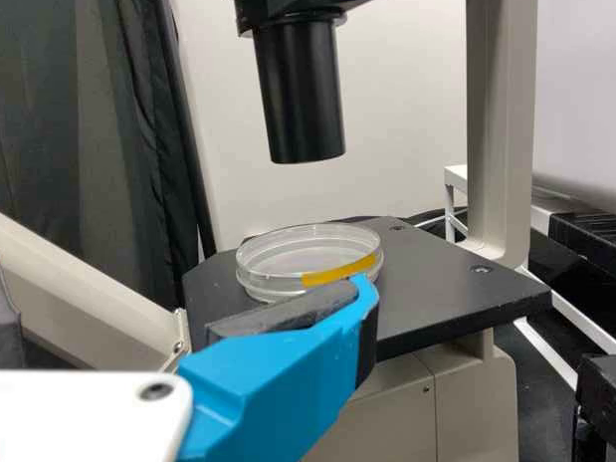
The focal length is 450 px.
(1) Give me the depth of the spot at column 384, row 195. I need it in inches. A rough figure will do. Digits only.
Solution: 36
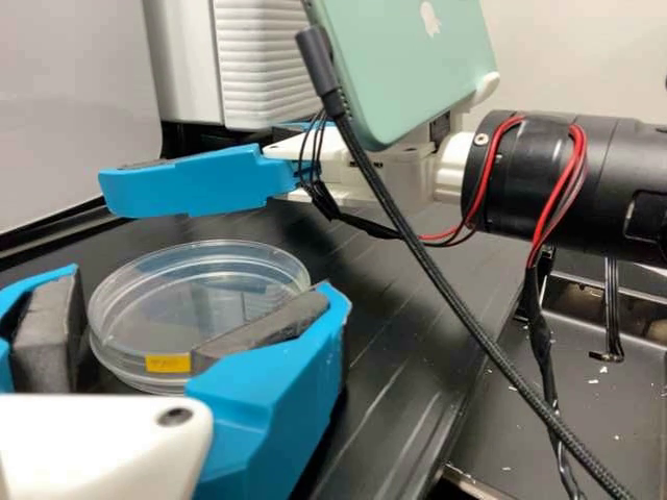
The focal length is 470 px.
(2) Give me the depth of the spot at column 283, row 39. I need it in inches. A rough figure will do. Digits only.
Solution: 15
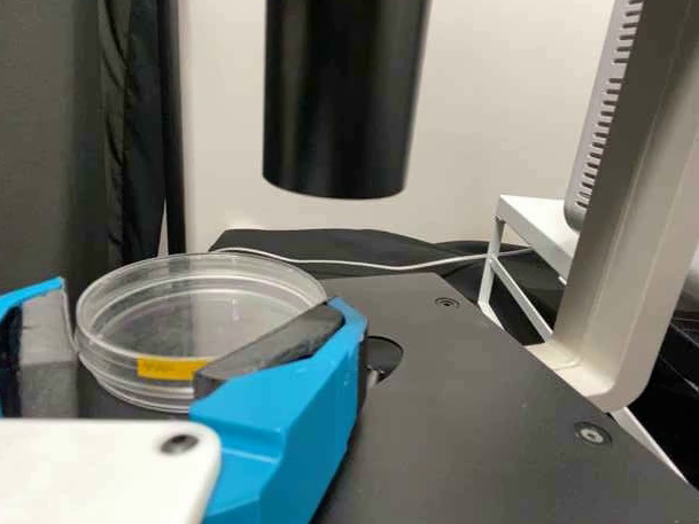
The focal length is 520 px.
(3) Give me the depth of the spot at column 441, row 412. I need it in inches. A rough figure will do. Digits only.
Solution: 7
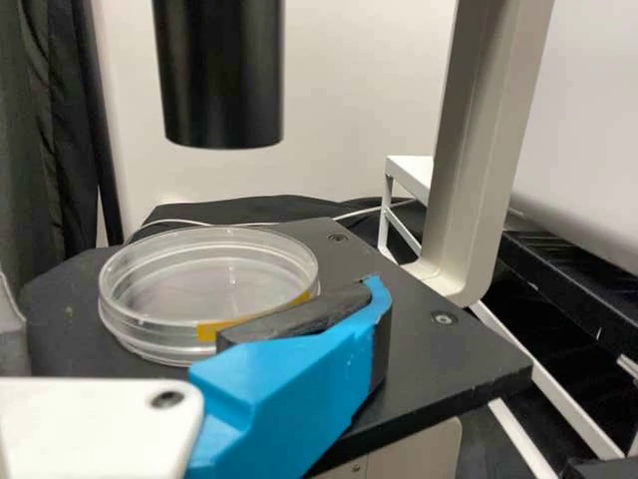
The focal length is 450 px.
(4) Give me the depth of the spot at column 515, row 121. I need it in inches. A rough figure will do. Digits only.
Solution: 8
